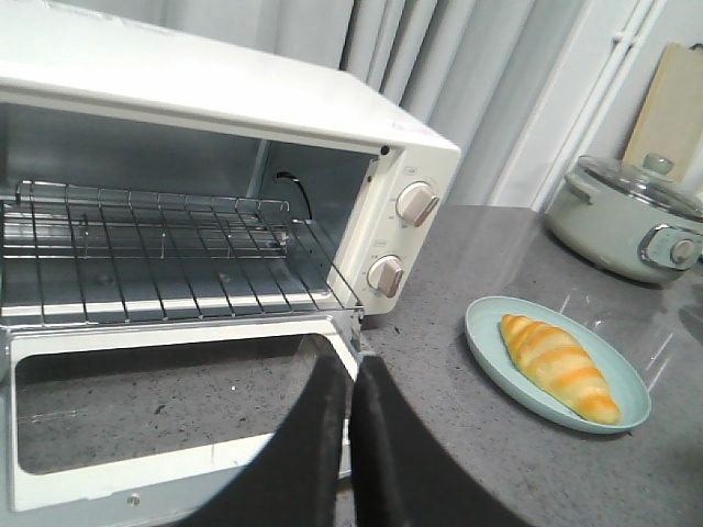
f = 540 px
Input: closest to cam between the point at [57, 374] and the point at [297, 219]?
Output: The point at [57, 374].
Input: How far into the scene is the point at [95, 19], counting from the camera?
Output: 432 mm.
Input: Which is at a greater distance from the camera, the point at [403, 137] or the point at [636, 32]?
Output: The point at [636, 32].
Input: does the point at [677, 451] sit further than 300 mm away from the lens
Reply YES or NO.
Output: YES.
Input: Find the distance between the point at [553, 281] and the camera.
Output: 772 mm.
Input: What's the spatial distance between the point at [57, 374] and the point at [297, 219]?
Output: 260 mm.
